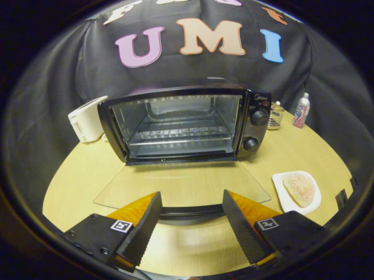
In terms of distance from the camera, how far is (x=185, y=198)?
0.772 ft

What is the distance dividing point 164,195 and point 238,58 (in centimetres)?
77.0

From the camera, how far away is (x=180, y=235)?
0.166 m

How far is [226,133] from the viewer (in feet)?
1.042

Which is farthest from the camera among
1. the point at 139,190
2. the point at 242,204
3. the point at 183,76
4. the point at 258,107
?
the point at 183,76

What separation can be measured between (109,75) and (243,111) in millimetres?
789

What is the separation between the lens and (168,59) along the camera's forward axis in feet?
1.755

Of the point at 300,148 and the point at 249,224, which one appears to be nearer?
the point at 249,224

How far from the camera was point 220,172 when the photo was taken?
0.286 m

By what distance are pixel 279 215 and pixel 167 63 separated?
743 millimetres

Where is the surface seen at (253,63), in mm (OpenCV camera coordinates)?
(362, -504, 515)

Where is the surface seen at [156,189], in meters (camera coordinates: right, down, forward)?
(-0.069, 0.124, 0.256)

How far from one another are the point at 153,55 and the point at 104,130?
0.571 metres

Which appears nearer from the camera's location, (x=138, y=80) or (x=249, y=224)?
(x=249, y=224)

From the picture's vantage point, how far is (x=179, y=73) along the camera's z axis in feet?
1.943

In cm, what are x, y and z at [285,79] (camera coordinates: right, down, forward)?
(62.1, -46.4, 54.4)

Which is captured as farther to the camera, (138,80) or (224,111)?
(138,80)

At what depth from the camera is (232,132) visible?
28.3 centimetres

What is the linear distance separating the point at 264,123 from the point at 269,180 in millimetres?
158

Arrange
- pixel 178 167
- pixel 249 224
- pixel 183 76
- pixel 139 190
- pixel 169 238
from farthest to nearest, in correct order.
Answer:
1. pixel 183 76
2. pixel 178 167
3. pixel 139 190
4. pixel 169 238
5. pixel 249 224

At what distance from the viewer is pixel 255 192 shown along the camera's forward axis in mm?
226

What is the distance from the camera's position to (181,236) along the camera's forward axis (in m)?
0.164

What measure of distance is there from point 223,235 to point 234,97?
0.962ft
